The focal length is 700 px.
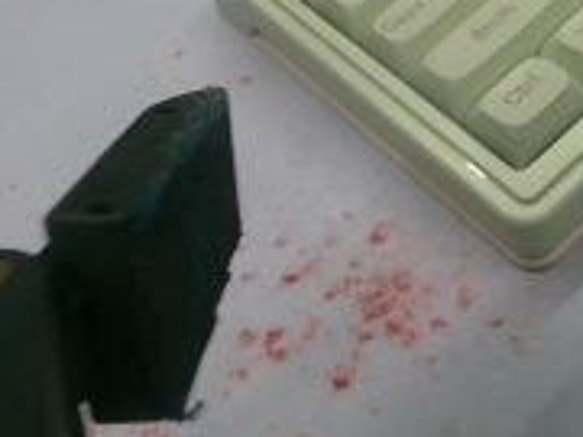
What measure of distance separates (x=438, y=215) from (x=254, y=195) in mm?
54

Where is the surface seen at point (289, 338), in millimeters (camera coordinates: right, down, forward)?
(0, 28, 170)

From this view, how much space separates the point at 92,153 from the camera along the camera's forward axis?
0.762ft

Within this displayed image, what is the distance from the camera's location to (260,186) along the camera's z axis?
0.647 ft

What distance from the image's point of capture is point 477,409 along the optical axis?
0.469 feet

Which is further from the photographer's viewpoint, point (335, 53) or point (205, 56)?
point (205, 56)

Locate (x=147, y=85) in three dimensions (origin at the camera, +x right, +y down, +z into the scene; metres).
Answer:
(-0.046, -0.044, 0.238)

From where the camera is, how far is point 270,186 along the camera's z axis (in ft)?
0.642

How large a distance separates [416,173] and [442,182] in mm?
15

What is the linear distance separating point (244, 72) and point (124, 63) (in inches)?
1.98

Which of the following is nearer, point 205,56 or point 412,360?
point 412,360

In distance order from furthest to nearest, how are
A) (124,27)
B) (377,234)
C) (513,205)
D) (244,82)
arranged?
(124,27) → (244,82) → (377,234) → (513,205)

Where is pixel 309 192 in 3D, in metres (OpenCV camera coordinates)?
(0.005, -0.007, 0.189)

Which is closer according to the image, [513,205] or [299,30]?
[513,205]

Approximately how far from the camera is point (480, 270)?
0.157 meters

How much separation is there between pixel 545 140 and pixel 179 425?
10.6cm

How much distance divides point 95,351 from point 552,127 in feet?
0.332

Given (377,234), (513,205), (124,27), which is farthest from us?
(124,27)

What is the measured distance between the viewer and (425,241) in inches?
6.57

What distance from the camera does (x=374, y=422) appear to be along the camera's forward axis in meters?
0.151

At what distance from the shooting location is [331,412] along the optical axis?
0.513ft

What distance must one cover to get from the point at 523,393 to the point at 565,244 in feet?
0.110

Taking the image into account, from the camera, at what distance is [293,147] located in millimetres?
199
